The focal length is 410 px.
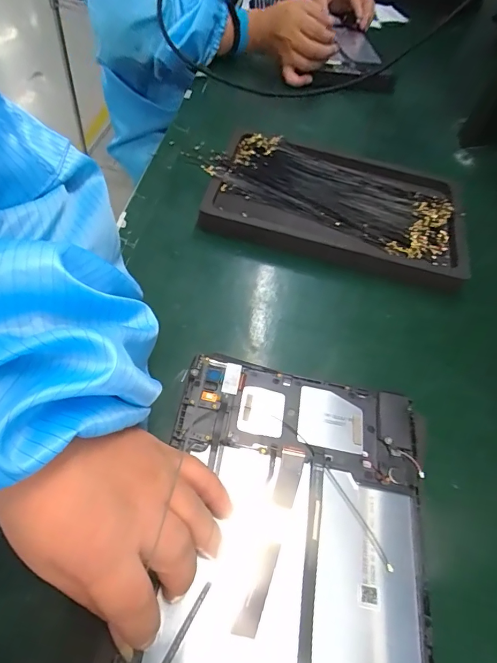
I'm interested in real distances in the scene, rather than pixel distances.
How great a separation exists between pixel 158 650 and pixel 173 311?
227mm

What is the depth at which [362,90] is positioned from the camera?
62.6 centimetres

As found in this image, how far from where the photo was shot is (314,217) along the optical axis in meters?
0.413

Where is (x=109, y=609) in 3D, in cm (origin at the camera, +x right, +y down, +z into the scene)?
(-5.7, 11.4, 16.1)

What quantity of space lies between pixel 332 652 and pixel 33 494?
16.0cm

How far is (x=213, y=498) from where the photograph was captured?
0.214m

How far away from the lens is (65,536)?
15.8 centimetres

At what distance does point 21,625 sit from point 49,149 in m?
0.266

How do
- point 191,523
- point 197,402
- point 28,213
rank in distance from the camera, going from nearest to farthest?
point 191,523 < point 28,213 < point 197,402

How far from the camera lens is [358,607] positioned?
20.9cm

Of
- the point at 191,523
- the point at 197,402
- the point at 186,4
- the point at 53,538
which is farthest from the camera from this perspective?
the point at 186,4

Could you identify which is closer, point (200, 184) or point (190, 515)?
point (190, 515)

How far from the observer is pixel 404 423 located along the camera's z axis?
275 mm

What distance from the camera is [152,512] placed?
176 millimetres

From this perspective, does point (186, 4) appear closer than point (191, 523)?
No

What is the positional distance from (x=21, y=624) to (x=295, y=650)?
0.477 feet

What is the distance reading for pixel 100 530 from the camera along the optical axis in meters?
0.161

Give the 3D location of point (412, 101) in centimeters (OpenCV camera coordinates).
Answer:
(23.4, -32.9, 62.9)

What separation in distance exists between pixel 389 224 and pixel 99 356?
0.336 m

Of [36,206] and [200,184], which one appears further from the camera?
[200,184]

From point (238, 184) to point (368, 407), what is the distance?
0.254 metres

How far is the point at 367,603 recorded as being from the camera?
21.1cm

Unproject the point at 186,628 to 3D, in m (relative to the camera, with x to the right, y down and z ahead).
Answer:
(-0.030, 0.144, 0.193)
